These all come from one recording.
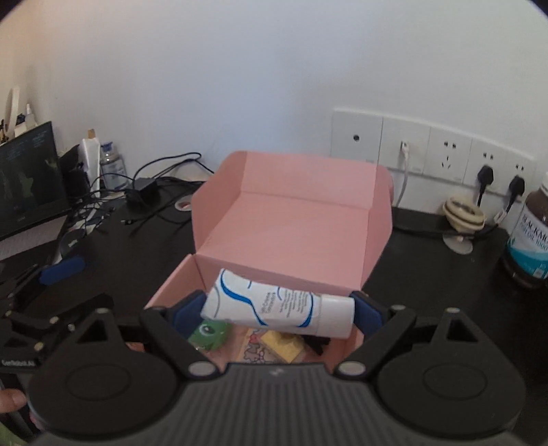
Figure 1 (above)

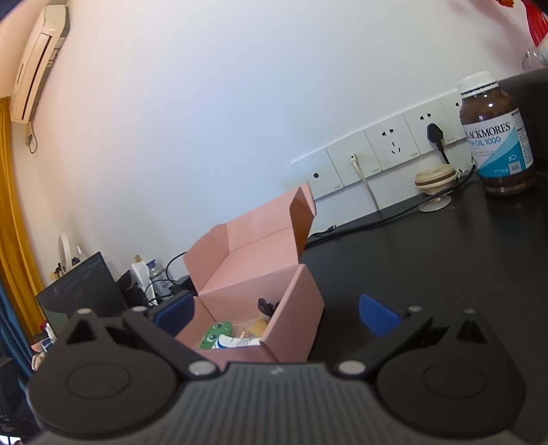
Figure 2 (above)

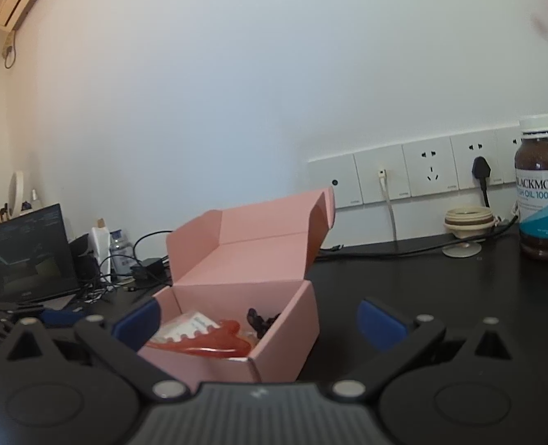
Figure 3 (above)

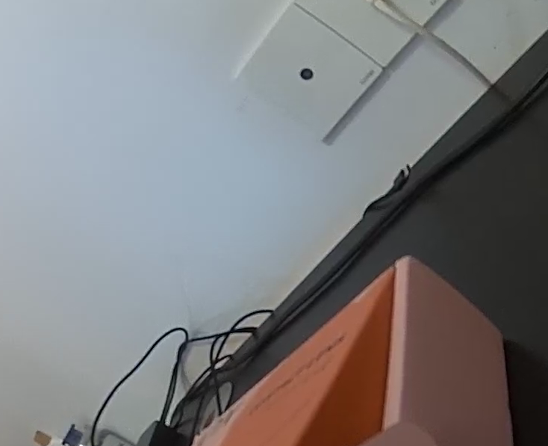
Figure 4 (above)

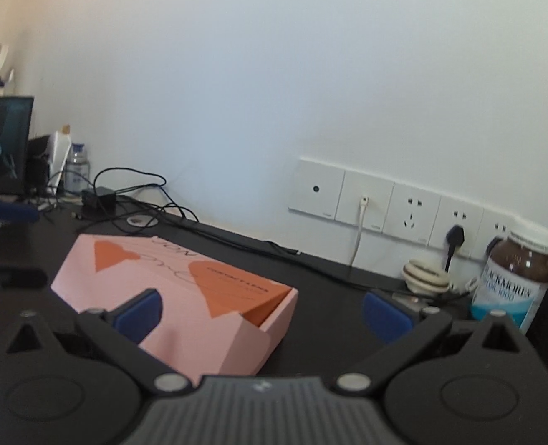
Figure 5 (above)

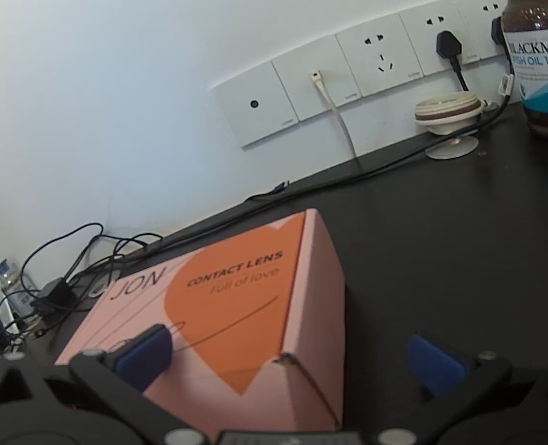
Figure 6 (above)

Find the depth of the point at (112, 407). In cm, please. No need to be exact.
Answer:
6
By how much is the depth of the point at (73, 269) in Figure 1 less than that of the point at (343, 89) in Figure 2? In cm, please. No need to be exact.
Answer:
22
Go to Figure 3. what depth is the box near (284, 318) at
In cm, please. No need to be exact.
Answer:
21
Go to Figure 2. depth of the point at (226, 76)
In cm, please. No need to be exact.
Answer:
49
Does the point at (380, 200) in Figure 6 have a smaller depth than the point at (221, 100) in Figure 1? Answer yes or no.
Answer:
Yes.
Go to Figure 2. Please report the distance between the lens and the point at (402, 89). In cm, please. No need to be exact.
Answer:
38
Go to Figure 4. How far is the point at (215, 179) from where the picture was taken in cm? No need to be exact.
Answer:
50
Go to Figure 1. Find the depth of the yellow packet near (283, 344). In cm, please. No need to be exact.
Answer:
21
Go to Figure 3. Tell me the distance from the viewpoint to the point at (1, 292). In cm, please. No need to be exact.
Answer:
58
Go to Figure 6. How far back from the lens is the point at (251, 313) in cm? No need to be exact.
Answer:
13
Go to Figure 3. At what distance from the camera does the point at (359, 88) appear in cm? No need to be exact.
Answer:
46
